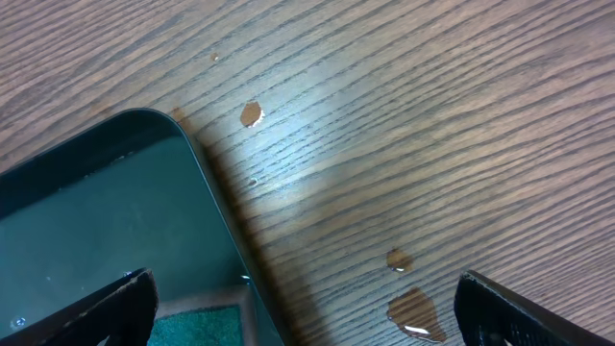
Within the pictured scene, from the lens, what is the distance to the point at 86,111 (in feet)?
0.629

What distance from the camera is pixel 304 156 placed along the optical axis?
187 millimetres

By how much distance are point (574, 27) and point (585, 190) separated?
0.096 meters

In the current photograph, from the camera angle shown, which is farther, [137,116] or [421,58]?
[421,58]

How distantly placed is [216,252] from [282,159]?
6.8cm

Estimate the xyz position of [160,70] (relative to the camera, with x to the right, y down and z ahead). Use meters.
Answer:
(-0.088, -0.062, 0.190)

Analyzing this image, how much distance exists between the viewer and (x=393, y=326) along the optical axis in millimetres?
186

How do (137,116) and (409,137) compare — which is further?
(409,137)

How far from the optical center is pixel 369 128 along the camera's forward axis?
185 millimetres

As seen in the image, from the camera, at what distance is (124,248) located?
18.8 centimetres

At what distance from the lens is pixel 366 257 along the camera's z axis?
186 mm

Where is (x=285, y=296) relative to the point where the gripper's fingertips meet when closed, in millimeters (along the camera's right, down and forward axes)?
(-11, 40, 93)

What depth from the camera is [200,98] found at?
0.189 metres

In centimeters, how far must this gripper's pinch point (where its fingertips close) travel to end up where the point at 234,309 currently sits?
9.2

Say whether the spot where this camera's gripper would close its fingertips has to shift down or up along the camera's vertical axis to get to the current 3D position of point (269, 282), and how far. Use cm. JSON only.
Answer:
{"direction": "down", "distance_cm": 3.2}

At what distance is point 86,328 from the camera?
6.6 centimetres

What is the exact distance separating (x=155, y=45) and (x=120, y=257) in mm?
131

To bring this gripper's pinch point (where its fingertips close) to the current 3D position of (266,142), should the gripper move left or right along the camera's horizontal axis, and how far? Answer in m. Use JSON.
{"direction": "left", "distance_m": 0.023}

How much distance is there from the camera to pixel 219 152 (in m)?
0.189

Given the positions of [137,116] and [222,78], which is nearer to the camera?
[137,116]

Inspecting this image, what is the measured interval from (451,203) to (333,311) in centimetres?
9.5

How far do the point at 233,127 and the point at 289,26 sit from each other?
0.227 feet

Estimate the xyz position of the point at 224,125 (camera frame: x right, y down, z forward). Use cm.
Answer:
(-4.9, -2.8, 18.8)

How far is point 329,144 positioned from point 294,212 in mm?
46

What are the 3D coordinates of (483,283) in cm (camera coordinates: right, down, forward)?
(4.7, 2.9, 8.2)
